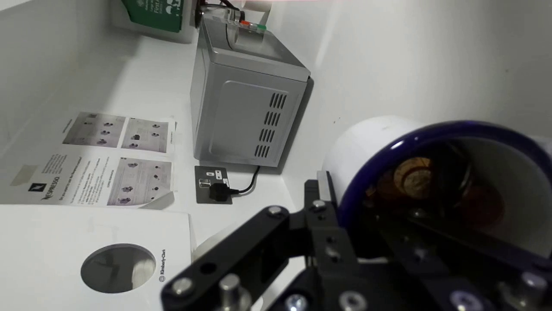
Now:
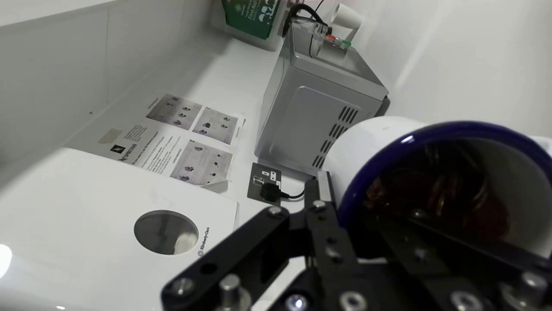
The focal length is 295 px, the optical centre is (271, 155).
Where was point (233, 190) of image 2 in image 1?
[180, 200]
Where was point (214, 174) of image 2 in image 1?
[156, 188]
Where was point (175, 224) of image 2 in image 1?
[125, 256]
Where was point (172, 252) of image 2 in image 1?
[130, 287]
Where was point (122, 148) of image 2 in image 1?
[43, 185]
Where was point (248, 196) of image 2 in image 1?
[198, 201]
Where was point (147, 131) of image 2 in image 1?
[68, 158]
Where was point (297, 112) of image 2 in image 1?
[228, 108]
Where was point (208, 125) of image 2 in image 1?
[137, 137]
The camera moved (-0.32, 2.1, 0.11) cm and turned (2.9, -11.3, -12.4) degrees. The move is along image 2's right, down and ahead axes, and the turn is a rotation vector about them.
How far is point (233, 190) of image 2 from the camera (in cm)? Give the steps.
Same point in image 1: (180, 200)
Lens distortion: small
Corrected for the turn = (180, 200) rotated by (-2.9, 11.3, 12.4) degrees = (231, 199)
Disparity in y = 199 - 190 = 9 px, too small to triangulate
Depth by eye ≈ 69.9 cm
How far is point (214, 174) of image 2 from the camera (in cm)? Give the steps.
Same point in image 1: (156, 188)
Lens distortion: small
Corrected for the turn = (156, 188) rotated by (-2.9, 11.3, 12.4) degrees = (213, 183)
Disparity in y = 183 - 174 = 9 px, too small to triangulate
Depth by eye ≈ 72.0 cm
